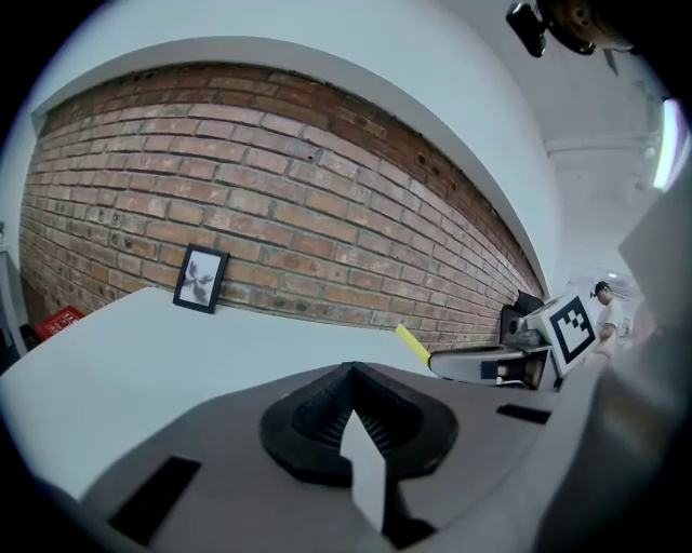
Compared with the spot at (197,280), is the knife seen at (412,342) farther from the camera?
nope

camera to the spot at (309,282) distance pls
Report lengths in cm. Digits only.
44.1

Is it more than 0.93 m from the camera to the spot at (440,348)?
nope

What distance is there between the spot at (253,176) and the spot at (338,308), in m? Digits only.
0.432

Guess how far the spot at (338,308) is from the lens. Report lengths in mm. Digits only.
486

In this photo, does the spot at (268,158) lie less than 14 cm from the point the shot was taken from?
nope

